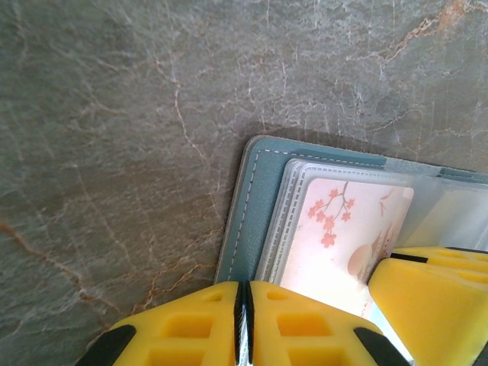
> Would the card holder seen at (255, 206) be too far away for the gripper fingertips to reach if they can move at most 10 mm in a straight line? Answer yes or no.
Yes.
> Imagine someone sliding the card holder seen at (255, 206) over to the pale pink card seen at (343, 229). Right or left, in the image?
Right.
